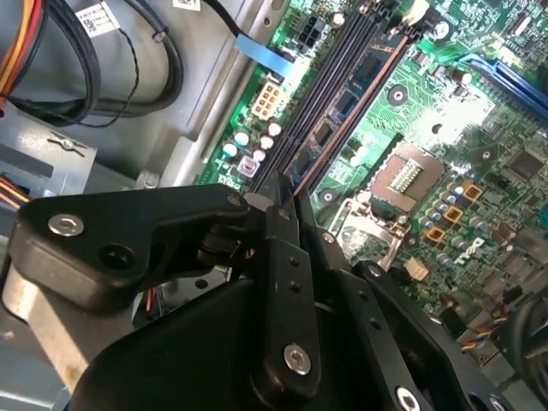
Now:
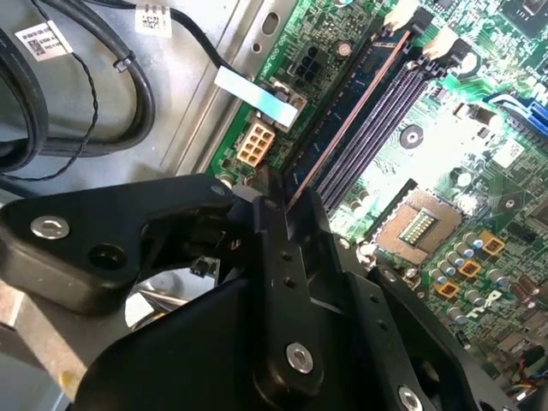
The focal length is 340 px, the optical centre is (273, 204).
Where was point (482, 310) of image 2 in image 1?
[468, 256]
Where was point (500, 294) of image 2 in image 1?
[483, 241]
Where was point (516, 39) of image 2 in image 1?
[482, 9]
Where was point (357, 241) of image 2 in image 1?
[354, 190]
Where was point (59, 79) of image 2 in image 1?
[106, 51]
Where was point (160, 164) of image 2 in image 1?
[186, 125]
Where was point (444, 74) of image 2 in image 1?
[421, 37]
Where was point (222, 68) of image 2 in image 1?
[240, 35]
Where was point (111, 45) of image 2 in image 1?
[151, 21]
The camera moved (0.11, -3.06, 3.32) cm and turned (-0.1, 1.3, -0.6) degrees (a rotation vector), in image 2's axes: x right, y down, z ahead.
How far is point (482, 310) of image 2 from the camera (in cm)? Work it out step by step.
Same point in image 1: (468, 256)
Lens distortion: small
Corrected for the turn = (468, 256) rotated by (0.1, -1.3, 0.6) degrees = (457, 257)
Shift in y = 257 − 310 = -53 px
Pixels from centre = 257 − 204 = 53 px
Depth = (focal length × move down − pixels from centre × move ahead) ÷ shift = (340 × (-3.06) − 53 × 3.32) ÷ (-53) = (-1040.4 − 175.96) ÷ (-53) = -1216.36 ÷ (-53) = 23.0 cm
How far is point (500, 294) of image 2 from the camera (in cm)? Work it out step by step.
Same point in image 1: (483, 241)
Lens distortion: small
Corrected for the turn = (483, 241) rotated by (0.1, -1.3, 0.6) degrees = (472, 242)
Shift in y = 242 − 294 = -52 px
Pixels from centre = 242 − 204 = 38 px
Depth = (focal length × move down − pixels from centre × move ahead) ÷ shift = (340 × (-3.06) − 38 × 3.32) ÷ (-52) = (-1040.4 − 126.16) ÷ (-52) = -1166.56 ÷ (-52) = 22.4 cm
